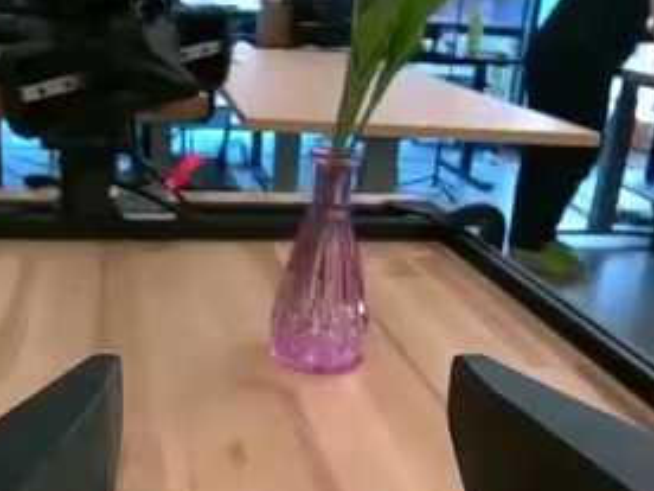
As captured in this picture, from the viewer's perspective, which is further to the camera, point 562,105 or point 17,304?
point 562,105

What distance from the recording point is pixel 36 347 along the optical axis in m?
0.509

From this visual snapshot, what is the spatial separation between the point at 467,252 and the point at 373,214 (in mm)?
121

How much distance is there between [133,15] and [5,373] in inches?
10.70

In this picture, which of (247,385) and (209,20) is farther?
(209,20)

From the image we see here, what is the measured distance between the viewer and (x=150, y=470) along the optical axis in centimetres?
39.4

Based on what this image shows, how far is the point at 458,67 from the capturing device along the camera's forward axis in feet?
15.118

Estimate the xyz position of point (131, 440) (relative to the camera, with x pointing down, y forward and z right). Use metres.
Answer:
(0.109, 0.421, -0.110)

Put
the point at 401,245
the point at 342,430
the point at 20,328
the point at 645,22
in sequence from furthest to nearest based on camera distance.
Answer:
the point at 645,22 → the point at 401,245 → the point at 20,328 → the point at 342,430

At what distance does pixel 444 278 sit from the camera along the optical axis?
722 millimetres

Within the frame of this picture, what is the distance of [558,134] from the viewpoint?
5.444ft

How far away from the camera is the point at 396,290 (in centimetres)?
68.4

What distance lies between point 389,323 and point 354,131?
18.5cm

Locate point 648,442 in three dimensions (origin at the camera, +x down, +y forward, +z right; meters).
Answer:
(0.020, 0.082, 0.032)

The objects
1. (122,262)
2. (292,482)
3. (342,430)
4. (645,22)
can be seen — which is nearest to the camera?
(292,482)

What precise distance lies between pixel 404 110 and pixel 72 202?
3.911 ft

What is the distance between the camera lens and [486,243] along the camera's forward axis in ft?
2.577

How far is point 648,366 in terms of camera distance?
0.551 metres

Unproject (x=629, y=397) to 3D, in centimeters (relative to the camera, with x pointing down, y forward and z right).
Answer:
(10.1, 53.4, 19.8)

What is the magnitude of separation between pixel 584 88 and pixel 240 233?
241.9cm

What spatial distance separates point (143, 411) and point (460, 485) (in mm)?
185

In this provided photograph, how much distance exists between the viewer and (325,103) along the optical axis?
177.9 cm

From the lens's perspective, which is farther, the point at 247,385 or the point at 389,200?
the point at 389,200
